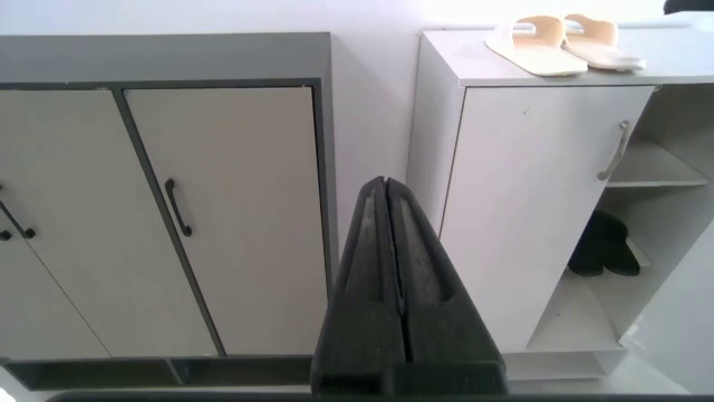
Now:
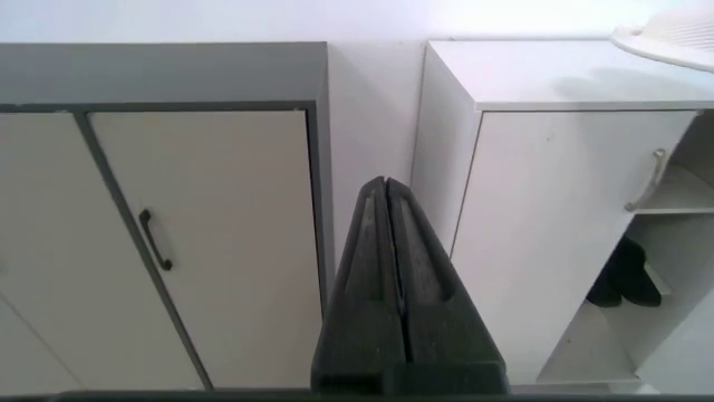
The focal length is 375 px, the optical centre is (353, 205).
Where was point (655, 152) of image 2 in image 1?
[620, 124]
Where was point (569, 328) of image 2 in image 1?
[558, 303]
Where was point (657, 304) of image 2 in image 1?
[636, 273]
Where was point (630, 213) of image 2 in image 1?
[602, 182]
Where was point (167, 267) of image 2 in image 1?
[188, 233]
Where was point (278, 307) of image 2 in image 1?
[287, 273]
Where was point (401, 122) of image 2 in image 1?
[398, 107]
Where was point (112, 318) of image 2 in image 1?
[136, 285]
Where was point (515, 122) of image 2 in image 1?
[496, 97]
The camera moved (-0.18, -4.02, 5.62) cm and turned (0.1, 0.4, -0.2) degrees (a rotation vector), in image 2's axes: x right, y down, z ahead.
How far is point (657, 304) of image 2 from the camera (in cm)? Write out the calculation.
Same point in image 1: (636, 273)
Lens distortion: small
Corrected for the turn = (636, 273) rotated by (-0.1, -0.4, 0.2) degrees = (632, 274)
Disparity in y = 274 - 304 = -30 px
Pixels from centre = 274 - 205 = 69 px
Depth = (focal length × move down - pixels from centre × move ahead) / disparity = (375 × (-4.02) - 69 × 5.62) / (-30) = (-1507.5 - 387.78) / (-30) = -1895.28 / (-30) = 63.2 cm
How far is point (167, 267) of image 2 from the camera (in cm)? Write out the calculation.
Same point in image 1: (188, 233)
Lens distortion: small
Corrected for the turn = (188, 233) rotated by (-0.1, -0.4, 0.2) degrees = (185, 233)
Disparity in y = 233 - 267 = -34 px
Pixels from centre = 233 - 205 = 28 px
Depth = (focal length × move down - pixels from centre × move ahead) / disparity = (375 × (-4.02) - 28 × 5.62) / (-34) = (-1507.5 - 157.36) / (-34) = -1664.86 / (-34) = 49.0 cm
